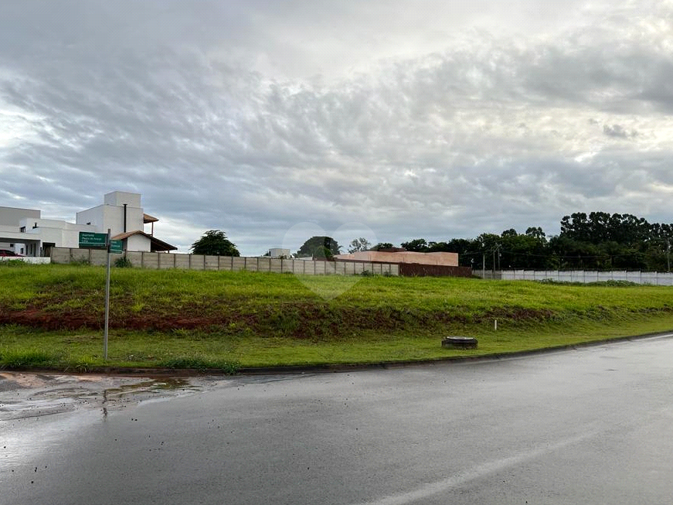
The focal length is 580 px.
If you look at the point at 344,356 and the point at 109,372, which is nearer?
the point at 109,372

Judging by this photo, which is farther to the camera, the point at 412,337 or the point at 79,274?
the point at 79,274

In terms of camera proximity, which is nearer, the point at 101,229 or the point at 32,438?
the point at 32,438

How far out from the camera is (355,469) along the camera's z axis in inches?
239

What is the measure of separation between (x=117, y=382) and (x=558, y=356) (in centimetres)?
1289

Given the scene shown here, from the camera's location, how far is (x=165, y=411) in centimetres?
906

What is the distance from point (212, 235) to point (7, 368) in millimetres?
64420

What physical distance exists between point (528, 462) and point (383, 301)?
68.7 feet

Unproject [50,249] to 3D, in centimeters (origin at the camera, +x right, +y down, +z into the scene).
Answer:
(-2265, -23, 4554)

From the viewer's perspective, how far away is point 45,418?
852 cm

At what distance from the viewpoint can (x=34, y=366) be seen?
13.6 meters

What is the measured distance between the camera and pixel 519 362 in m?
16.3

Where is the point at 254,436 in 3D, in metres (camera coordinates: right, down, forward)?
(-1.07, 2.40, 7.47)

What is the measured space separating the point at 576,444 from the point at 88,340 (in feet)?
55.2

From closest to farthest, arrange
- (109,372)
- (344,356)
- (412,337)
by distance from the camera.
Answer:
(109,372) < (344,356) < (412,337)

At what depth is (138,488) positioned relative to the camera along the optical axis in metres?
5.48

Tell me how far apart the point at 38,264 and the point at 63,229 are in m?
33.6

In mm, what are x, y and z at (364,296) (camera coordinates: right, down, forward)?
(1404, 2233, 29143)

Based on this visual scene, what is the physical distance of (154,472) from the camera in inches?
234

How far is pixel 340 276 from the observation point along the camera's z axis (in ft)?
146

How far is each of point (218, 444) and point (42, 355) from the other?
916cm

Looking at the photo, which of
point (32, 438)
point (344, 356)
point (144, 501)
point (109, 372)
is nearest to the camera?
point (144, 501)

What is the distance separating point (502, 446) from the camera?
7038mm
